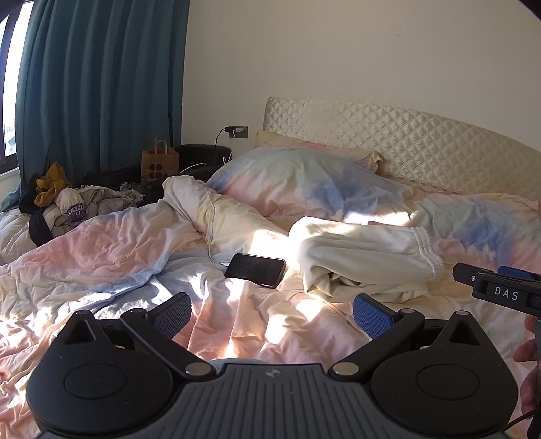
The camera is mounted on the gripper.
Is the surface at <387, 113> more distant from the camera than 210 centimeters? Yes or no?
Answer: No
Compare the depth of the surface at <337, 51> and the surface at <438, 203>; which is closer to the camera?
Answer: The surface at <438, 203>
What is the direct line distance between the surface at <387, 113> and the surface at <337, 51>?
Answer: 47.4 centimeters
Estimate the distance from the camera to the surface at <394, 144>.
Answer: 103.2 centimeters
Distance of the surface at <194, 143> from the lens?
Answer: 191.6 centimeters
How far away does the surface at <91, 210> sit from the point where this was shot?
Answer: 104.8 centimeters
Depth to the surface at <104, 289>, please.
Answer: 46.7 centimeters
